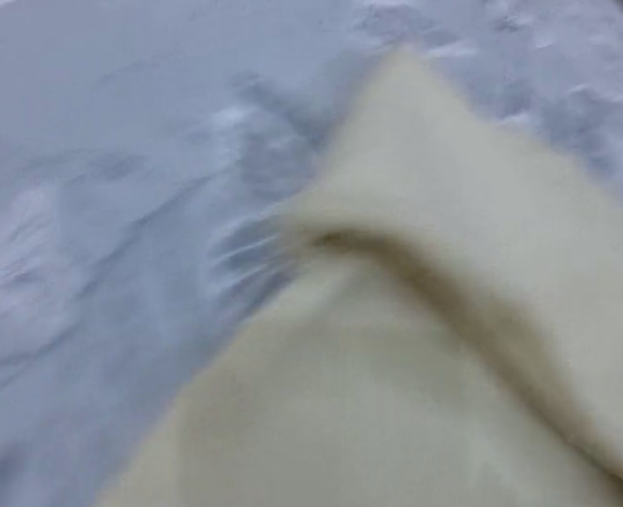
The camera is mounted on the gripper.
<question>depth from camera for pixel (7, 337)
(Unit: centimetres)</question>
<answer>It's about 17.1 cm away.</answer>
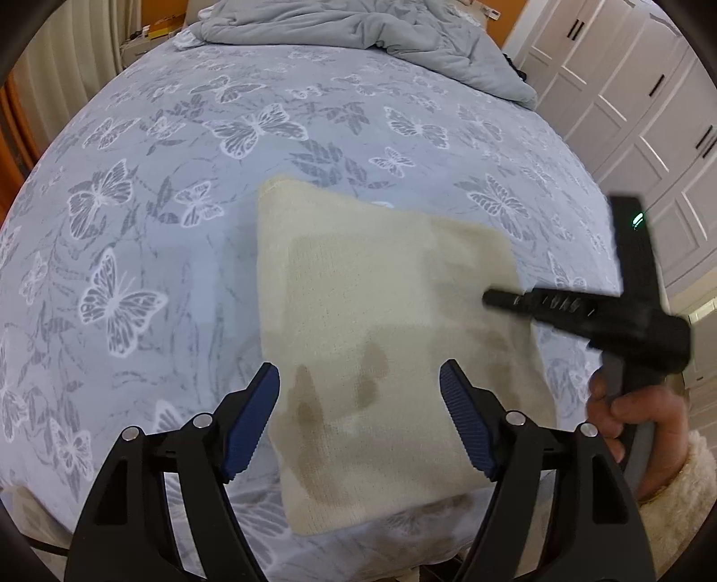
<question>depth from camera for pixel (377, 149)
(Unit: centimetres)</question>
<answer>It's about 37.5 cm away.</answer>
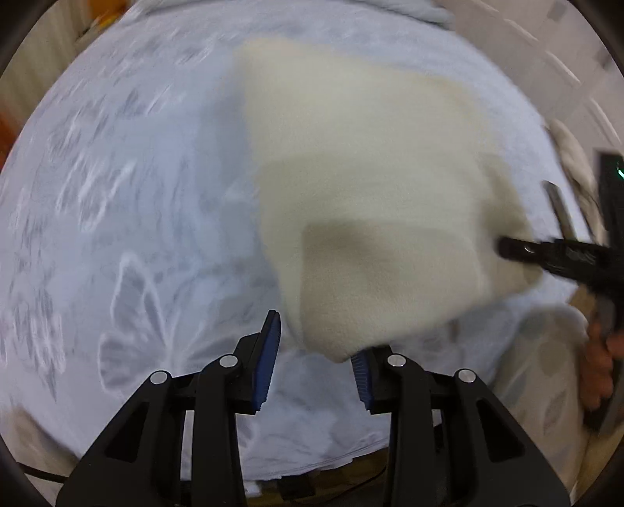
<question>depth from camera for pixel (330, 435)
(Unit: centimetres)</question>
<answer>It's about 12.9 cm away.</answer>
